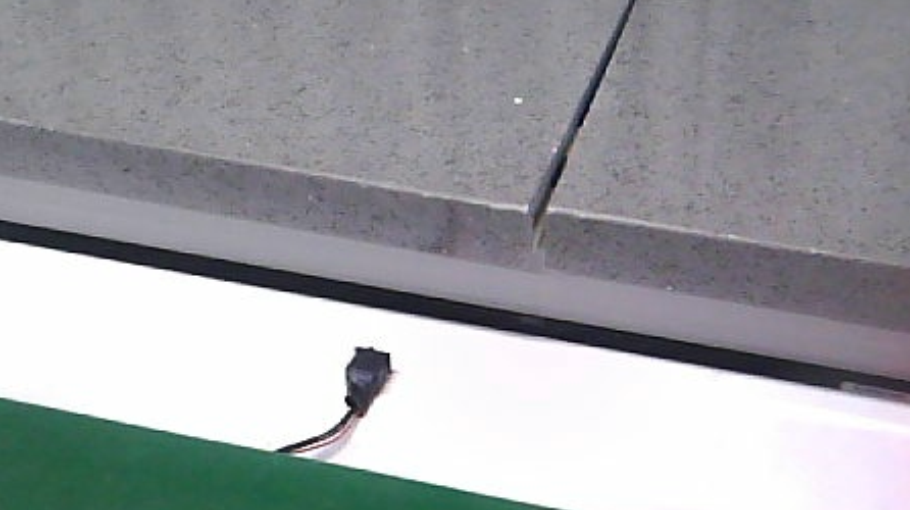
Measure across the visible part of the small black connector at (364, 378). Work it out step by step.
True size ≈ 3.5 cm
Edge pixels: (349, 405), (379, 352)
Apparent size = sqrt((379 - 349)^2 + (405 - 352)^2) = 61 px
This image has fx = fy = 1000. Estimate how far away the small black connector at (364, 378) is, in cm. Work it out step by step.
Distance from the camera = focal length * true size / apparent size = 1000 * 3.5 / 61 = 57.4 cm
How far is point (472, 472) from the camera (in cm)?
50.6
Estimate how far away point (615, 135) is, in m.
0.572
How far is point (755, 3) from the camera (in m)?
0.712
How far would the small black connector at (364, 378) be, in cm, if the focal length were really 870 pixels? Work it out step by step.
Distance from the camera = focal length * true size / apparent size = 870 * 3.5 / 61 = 49.9 cm
